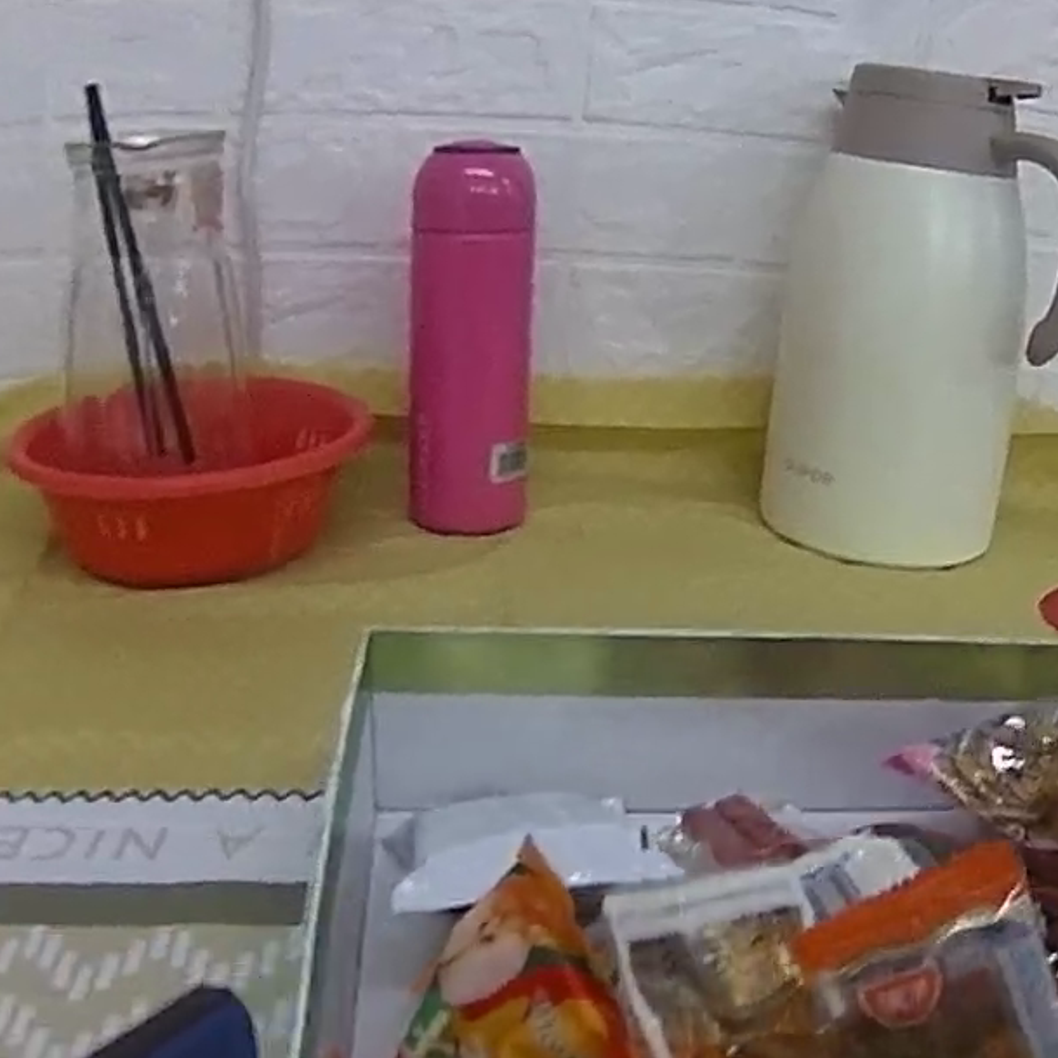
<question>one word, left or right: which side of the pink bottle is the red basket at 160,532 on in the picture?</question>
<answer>left</answer>
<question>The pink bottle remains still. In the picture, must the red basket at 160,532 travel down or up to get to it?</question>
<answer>up</answer>
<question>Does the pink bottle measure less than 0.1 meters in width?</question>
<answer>yes</answer>
